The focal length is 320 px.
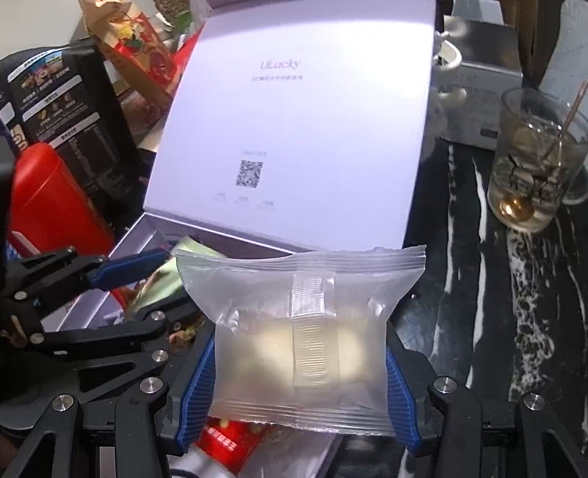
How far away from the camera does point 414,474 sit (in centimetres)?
14.4

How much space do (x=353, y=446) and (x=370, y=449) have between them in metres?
0.011

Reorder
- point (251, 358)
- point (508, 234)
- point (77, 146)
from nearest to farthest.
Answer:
point (251, 358) < point (508, 234) < point (77, 146)

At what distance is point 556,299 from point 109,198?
1.536ft

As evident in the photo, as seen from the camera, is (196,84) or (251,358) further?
(196,84)

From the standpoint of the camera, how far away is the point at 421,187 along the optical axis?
295 millimetres

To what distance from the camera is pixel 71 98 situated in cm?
25.1

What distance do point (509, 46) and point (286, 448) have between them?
1.259ft

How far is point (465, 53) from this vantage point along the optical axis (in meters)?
0.244

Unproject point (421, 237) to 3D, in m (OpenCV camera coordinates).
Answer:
(0.109, -0.001, 0.257)

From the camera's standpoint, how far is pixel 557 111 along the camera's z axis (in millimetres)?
181

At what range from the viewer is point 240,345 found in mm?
98

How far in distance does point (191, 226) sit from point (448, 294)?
0.204 m

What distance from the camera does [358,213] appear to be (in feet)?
0.599

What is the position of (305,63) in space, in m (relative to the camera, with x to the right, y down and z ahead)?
(0.008, -0.127, 0.205)

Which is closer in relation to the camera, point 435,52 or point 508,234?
point 435,52

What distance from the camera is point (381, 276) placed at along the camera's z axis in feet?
0.332

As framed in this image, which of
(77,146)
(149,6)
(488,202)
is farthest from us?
(149,6)

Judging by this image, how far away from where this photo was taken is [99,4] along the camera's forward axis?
0.188m

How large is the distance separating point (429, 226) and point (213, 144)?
195mm

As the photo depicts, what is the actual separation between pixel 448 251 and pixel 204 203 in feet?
0.655

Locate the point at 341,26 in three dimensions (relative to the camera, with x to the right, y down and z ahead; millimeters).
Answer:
(35, -157, 195)
